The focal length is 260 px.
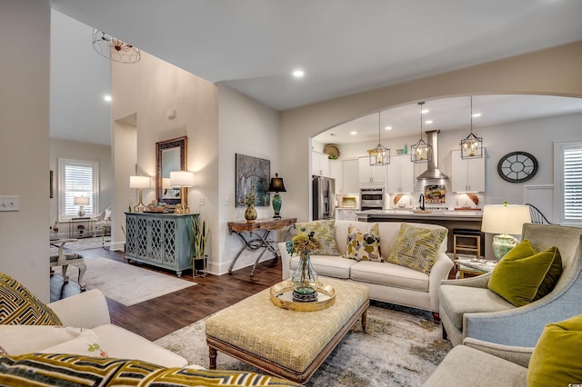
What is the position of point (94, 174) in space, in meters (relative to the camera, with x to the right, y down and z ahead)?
(-6.47, -0.61, 8.49)

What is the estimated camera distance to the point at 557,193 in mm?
5609

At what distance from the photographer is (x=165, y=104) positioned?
4.92m

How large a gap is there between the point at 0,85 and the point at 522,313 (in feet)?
12.7

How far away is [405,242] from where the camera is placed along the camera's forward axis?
2920 mm

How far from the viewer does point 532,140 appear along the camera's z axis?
19.3ft

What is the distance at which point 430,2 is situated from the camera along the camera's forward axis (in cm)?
238

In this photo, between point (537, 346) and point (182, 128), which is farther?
point (182, 128)

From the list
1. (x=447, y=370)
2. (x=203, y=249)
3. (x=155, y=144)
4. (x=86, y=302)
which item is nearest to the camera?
(x=447, y=370)

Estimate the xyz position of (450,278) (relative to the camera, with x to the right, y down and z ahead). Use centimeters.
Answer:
(236, 126, 382)

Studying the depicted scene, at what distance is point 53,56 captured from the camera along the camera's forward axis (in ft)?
17.5

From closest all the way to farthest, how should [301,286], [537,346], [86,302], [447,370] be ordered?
[537,346] < [447,370] < [86,302] < [301,286]

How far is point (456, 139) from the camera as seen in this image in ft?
22.0

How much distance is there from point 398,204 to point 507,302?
5905 mm

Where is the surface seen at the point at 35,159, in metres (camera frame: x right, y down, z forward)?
(-2.06, -0.28, 2.09)

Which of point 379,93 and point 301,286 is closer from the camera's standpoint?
point 301,286

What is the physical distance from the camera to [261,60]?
11.3 feet

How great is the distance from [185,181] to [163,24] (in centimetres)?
217

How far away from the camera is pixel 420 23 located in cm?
267

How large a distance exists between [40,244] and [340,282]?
255 cm

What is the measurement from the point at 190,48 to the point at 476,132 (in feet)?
22.2

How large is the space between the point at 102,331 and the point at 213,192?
292cm

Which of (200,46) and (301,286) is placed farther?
(200,46)
